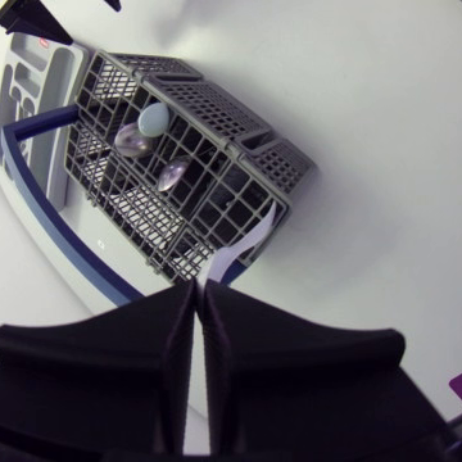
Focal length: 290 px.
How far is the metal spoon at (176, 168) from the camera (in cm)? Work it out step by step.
True size ≈ 3.1 cm
Edge pixels: (158, 187), (188, 157)
Size in pixels = √((188 - 158)² + (187 - 157)²) = 42 px
Depth = focal length × true size / size in pixels = 290 × 3.1 / 42 = 21.4 cm
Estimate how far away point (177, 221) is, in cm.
24.5
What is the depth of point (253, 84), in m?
0.28
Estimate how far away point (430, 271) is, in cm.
23.8
